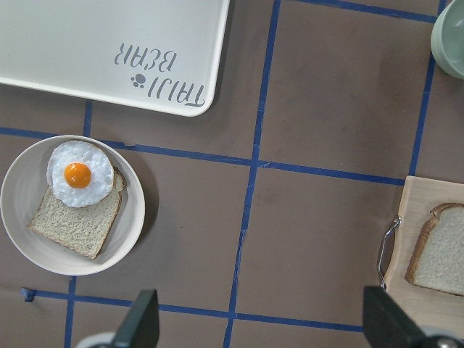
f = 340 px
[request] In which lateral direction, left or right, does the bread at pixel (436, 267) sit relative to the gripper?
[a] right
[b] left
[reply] [a] right
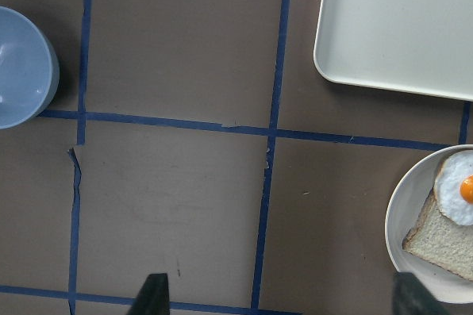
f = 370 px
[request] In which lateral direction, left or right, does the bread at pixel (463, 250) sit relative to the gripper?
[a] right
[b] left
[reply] [a] right
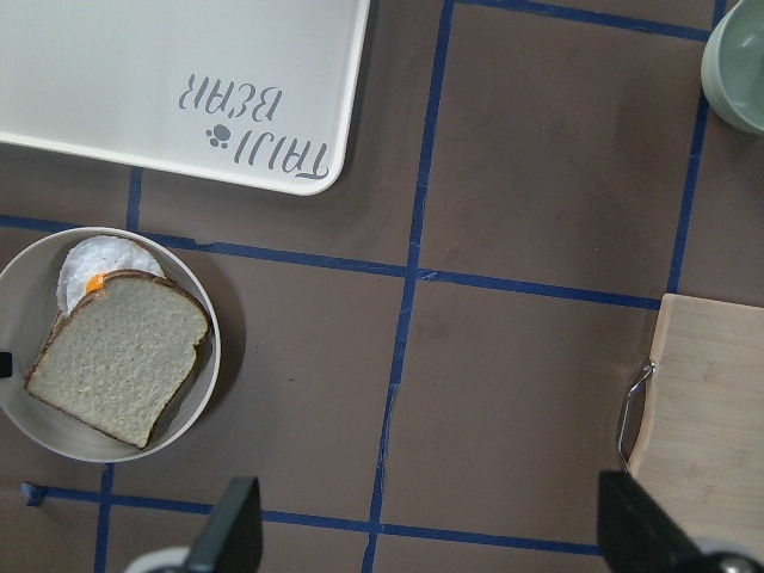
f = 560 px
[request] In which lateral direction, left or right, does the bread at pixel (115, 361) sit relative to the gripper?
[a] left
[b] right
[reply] [a] left
